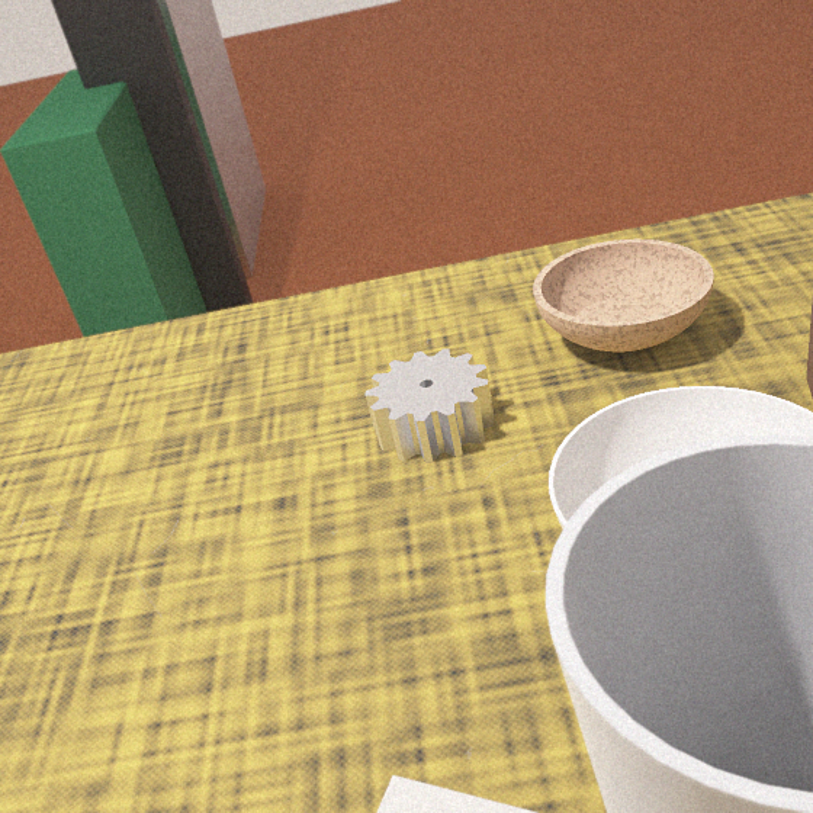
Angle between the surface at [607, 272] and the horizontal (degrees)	55 deg
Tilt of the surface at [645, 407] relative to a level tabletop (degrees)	78 deg
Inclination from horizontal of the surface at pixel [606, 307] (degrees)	1 deg
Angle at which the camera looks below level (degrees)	35 deg
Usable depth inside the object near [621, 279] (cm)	2.2 cm
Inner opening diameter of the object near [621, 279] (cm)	7.3 cm
